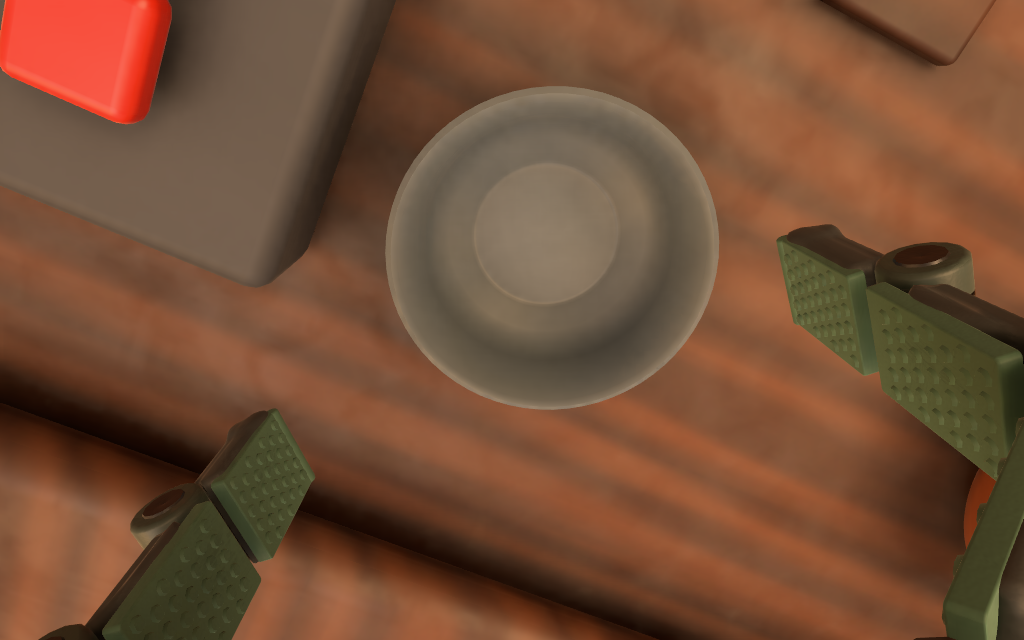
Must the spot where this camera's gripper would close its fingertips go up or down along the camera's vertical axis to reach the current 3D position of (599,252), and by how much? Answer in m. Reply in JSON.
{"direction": "up", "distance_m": 0.039}

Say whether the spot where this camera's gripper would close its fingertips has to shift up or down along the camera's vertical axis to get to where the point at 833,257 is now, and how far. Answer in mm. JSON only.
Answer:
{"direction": "up", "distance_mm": 25}

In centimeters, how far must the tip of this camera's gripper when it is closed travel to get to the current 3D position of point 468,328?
7.6

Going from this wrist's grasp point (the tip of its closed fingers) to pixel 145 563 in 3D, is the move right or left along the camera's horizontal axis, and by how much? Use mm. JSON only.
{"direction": "left", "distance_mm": 75}

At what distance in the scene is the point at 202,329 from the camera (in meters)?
0.265

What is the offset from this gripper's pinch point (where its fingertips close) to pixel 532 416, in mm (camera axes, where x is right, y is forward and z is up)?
(5, 111, -31)

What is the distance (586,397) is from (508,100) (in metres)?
0.105

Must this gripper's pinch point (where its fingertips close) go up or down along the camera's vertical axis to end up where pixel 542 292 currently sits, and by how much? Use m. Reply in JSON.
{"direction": "up", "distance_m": 0.023}

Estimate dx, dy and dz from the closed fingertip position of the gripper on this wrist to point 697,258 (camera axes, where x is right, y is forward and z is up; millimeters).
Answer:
(58, 43, 33)

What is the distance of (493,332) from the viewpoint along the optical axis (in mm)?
248

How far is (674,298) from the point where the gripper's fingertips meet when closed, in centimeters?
8.0

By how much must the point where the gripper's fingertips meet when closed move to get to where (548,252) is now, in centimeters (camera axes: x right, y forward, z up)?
(1.0, 7.6, 3.8)

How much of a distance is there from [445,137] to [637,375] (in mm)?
104

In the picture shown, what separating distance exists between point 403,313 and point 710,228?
4.14 inches

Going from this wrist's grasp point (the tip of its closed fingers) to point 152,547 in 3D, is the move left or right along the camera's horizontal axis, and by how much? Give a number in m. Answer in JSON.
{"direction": "left", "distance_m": 0.077}

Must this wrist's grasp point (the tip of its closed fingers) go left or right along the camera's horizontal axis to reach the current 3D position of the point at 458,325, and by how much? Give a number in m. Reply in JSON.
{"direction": "left", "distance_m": 0.025}

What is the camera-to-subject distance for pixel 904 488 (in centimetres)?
29.5

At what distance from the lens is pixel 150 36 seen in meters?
0.162

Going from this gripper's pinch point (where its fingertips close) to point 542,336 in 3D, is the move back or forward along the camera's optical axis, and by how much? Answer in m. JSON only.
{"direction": "forward", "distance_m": 0.081}

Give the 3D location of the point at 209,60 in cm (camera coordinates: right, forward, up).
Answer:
(-8.7, 18.1, 7.5)
